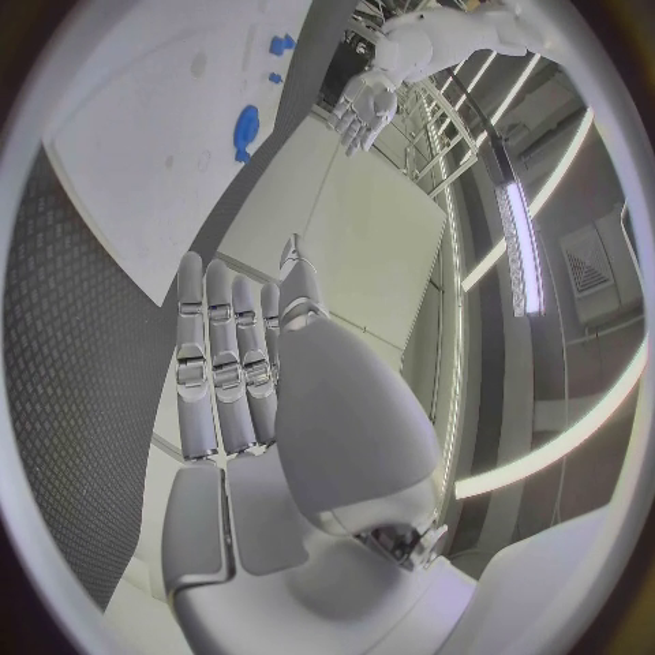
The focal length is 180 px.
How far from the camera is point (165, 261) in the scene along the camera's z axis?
0.191 meters

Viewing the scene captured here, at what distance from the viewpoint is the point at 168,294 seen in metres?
0.226

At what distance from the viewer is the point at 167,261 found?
19.5cm
